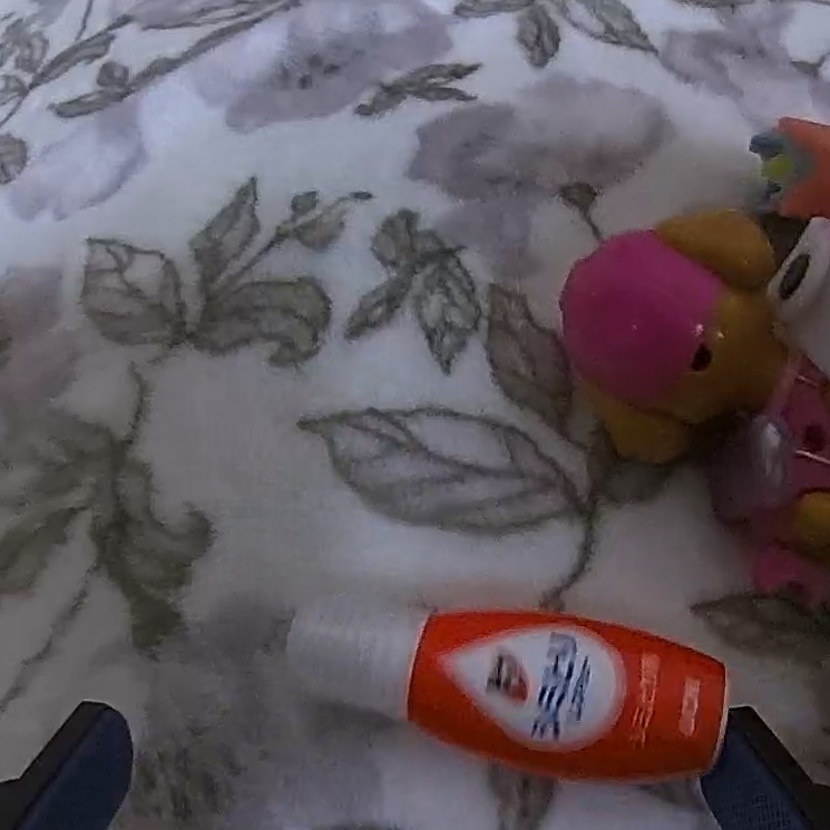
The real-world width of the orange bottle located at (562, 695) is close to 2.4cm.
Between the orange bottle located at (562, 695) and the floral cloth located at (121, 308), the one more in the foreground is the orange bottle.
